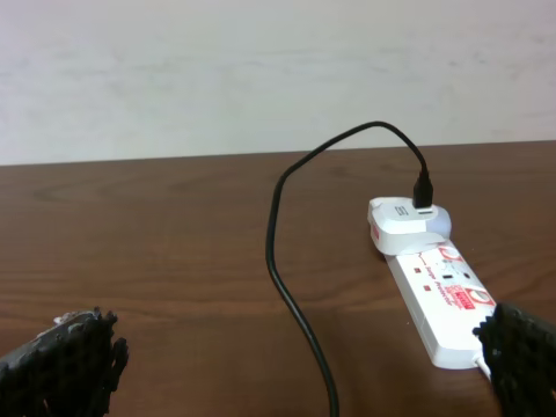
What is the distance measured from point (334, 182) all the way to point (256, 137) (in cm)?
17.3

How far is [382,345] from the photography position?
0.930ft

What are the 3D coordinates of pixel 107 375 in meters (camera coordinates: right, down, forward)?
(-0.043, 0.042, 0.095)

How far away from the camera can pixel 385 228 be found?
0.334m

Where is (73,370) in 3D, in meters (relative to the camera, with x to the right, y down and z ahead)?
(-0.044, 0.034, 0.081)

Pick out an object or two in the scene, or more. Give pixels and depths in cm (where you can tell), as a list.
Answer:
- socket [445, 304]: 29.1 cm
- white adapter [409, 220]: 32.8 cm
- charger cable [291, 299]

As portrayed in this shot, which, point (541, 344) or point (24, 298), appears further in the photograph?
point (24, 298)

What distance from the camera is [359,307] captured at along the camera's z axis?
317mm

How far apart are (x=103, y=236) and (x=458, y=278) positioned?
376mm

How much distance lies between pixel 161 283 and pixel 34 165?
422mm

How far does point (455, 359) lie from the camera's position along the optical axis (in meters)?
0.259

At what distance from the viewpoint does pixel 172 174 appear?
570mm

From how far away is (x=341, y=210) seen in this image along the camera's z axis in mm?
449

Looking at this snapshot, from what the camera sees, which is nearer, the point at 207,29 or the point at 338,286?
the point at 338,286

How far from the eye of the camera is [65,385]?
0.079m

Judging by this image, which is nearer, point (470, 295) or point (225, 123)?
point (470, 295)

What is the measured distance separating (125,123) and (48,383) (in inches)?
22.96

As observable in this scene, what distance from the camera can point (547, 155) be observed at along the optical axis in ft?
1.752
